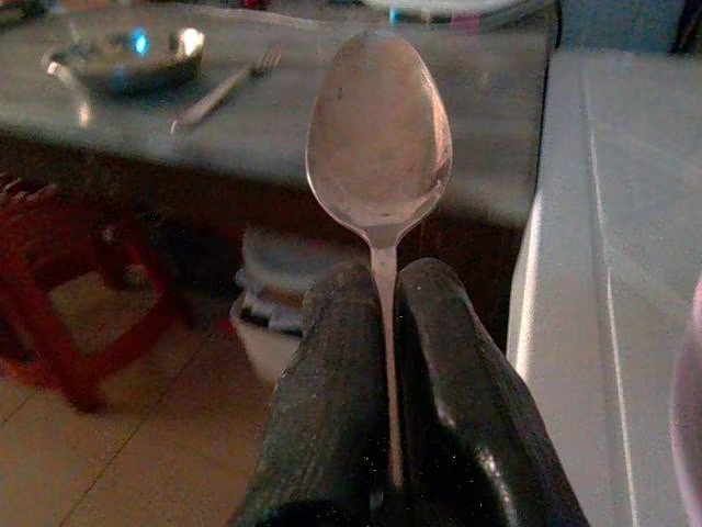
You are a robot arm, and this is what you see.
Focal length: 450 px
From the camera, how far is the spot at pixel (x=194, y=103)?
44.5cm
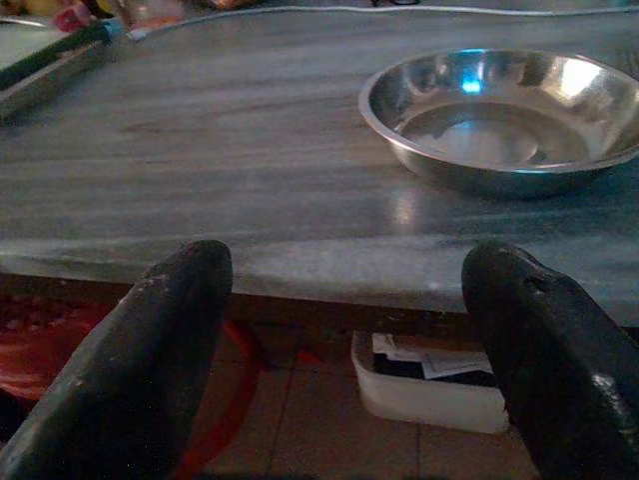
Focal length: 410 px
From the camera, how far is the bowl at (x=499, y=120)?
24.7cm
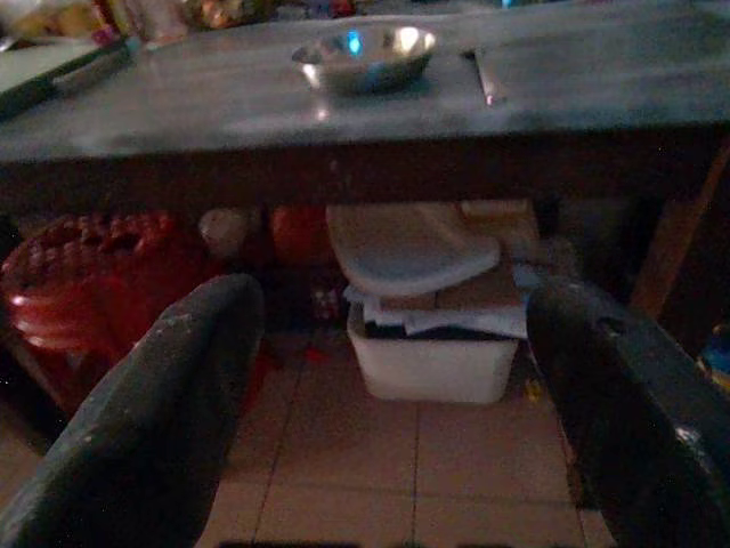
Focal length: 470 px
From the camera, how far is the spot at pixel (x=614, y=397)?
7.0cm
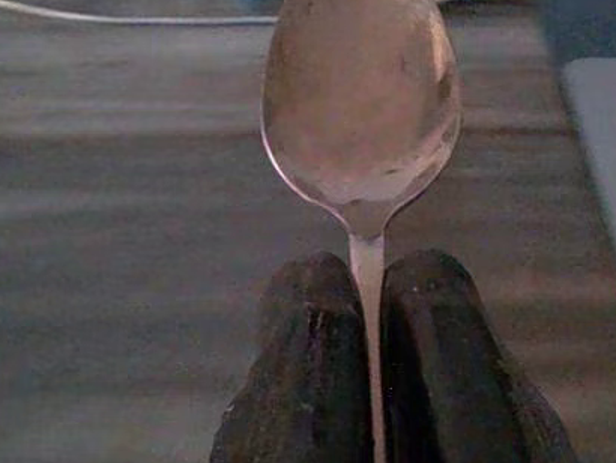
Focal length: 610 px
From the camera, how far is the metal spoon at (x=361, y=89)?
12.7cm
